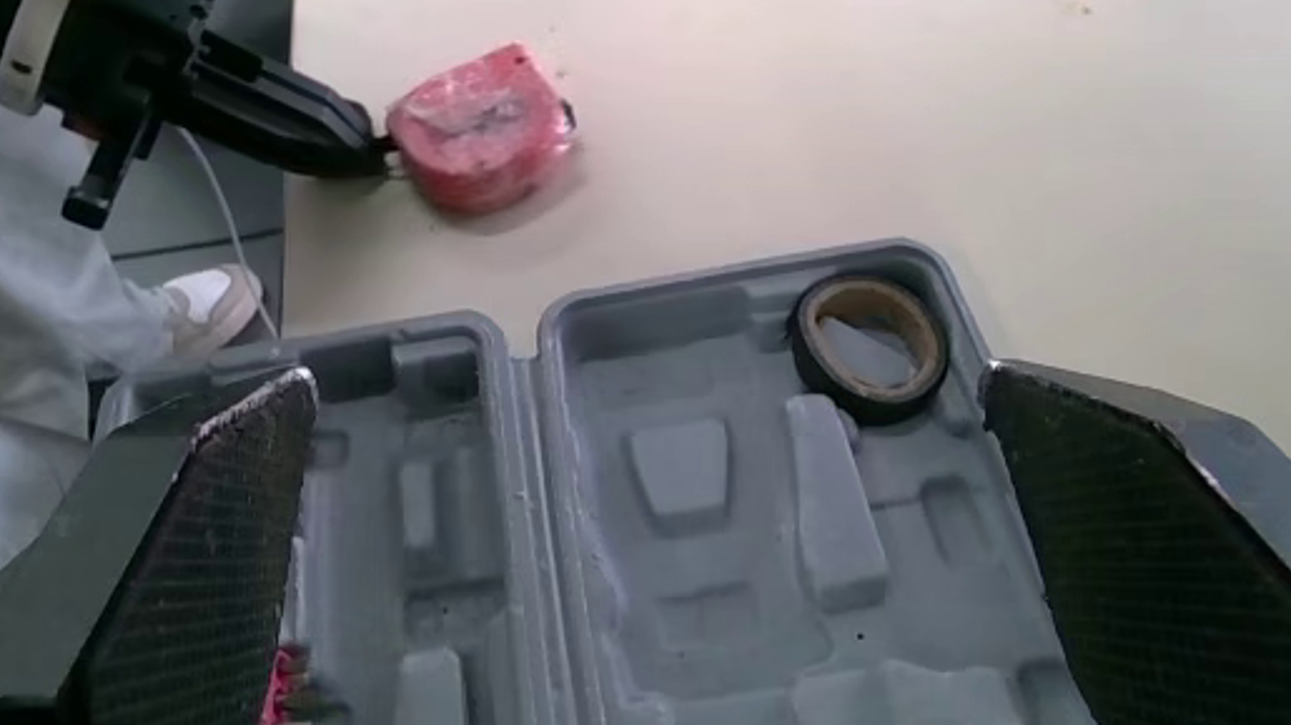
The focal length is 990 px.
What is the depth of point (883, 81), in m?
0.350
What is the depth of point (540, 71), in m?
0.350
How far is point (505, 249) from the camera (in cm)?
32.9
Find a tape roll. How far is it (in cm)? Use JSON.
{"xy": [861, 302], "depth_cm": 28.6}
